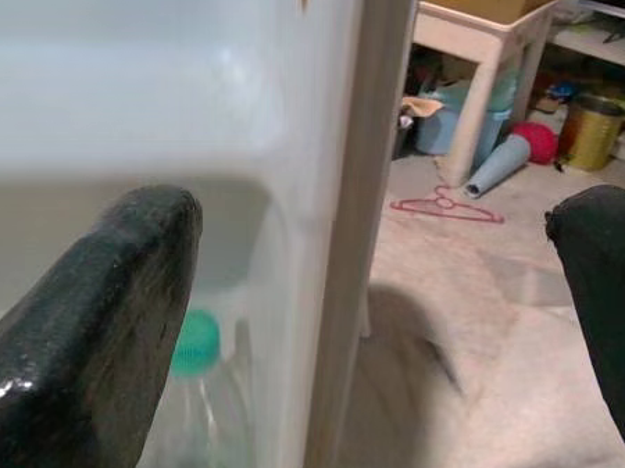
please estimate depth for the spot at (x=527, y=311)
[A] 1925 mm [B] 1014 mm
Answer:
[B] 1014 mm
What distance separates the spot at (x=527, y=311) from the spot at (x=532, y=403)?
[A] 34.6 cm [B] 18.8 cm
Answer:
[B] 18.8 cm
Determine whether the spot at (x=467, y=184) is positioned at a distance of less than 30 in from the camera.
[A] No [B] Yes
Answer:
[A] No
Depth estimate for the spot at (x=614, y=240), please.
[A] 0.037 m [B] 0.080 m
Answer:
[B] 0.080 m
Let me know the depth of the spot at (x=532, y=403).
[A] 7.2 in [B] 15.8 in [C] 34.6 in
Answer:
[C] 34.6 in
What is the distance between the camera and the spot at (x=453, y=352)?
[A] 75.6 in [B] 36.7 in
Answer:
[B] 36.7 in
